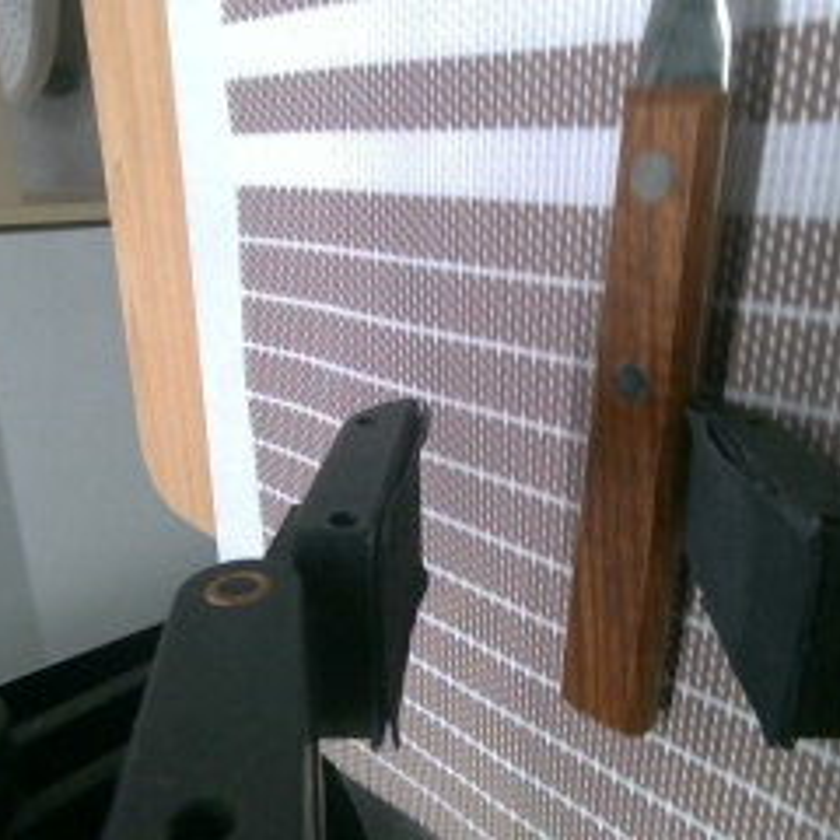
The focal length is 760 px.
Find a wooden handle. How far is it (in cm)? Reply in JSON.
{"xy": [663, 250], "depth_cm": 8.7}
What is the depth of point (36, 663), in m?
1.157
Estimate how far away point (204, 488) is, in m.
0.271
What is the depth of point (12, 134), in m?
1.027
